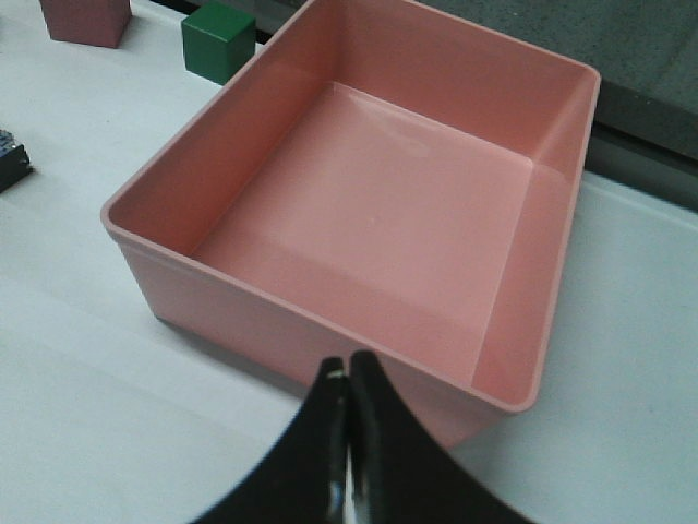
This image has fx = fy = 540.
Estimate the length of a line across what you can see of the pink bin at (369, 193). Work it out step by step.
True span ~ 23.6 cm
Opposite edges: (197, 116), (560, 274)
Span in the image = sqrt((560 - 197)**2 + (274 - 116)**2) = 396 px
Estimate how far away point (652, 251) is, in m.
0.472
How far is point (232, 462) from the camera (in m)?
0.312
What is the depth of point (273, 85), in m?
0.415
